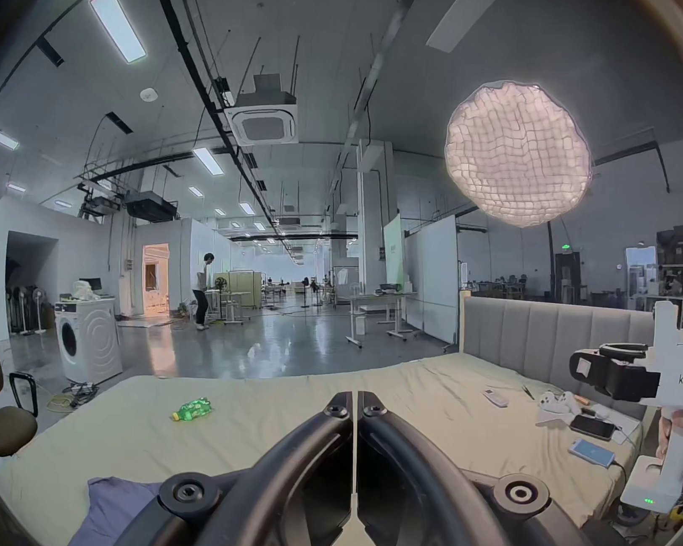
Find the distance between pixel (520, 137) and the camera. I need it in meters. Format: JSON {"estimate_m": 0.85}
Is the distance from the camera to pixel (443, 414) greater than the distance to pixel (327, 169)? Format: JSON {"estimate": false}
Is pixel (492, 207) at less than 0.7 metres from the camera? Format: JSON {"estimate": false}
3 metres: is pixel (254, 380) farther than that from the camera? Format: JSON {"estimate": false}
